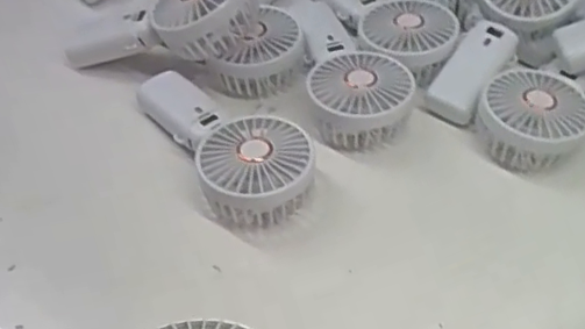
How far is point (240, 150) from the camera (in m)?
0.504
